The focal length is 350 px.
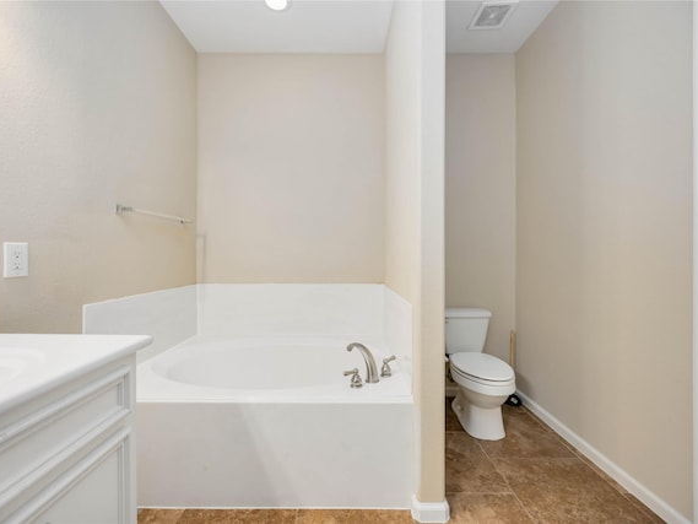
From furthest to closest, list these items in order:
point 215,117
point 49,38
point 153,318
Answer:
1. point 215,117
2. point 153,318
3. point 49,38

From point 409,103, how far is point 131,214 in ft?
4.86

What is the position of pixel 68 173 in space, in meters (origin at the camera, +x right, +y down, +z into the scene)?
(-1.11, -0.35, 1.37)

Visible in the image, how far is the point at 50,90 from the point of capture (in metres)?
1.27

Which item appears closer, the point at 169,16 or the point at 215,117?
the point at 169,16

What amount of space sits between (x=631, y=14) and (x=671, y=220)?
965mm

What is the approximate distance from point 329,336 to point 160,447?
126 cm

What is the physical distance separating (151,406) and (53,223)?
81 centimetres

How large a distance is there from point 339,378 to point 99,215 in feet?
5.10

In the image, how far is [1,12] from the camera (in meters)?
1.10

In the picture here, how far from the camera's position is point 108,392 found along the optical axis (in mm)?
827

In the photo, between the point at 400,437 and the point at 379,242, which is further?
the point at 379,242

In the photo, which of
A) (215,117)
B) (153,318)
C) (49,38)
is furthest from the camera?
(215,117)

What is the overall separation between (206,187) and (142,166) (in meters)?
0.70

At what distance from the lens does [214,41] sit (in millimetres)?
2408

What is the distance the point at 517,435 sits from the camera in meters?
2.13

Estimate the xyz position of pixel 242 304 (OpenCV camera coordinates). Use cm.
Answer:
(-78, 31, 255)

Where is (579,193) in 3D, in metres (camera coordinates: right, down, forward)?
(1.28, -0.38, 1.99)

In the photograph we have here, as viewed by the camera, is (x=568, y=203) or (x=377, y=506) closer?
(x=377, y=506)

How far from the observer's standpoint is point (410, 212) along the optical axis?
165 cm

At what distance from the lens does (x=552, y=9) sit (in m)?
2.21

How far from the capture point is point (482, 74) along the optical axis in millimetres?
2683

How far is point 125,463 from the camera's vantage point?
88 cm
